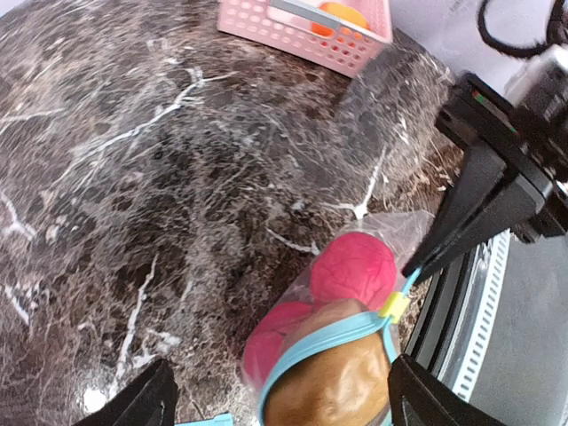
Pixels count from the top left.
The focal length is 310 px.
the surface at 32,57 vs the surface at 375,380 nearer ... surface at 375,380
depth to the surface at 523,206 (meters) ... 0.109
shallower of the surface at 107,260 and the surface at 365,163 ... surface at 107,260
